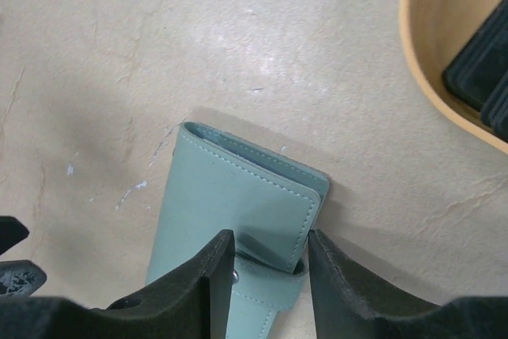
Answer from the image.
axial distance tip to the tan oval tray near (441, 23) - 4.0 cm
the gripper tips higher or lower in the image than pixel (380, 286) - Higher
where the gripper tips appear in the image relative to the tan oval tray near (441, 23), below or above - Below
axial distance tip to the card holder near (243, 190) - 1.7 cm
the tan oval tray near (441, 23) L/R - Right
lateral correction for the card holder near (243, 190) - Left
